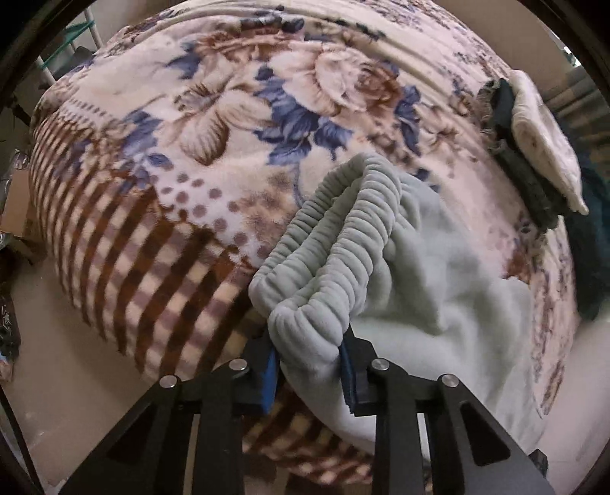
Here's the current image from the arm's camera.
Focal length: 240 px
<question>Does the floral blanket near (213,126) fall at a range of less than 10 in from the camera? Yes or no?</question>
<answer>Yes</answer>
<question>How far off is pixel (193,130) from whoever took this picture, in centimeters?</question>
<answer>18.0</answer>
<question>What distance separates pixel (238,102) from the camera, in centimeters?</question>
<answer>19.2</answer>
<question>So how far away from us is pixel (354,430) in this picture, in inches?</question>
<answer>3.9</answer>
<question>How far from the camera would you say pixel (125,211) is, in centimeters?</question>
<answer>15.4</answer>
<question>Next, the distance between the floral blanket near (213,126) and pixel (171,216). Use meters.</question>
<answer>0.097</answer>
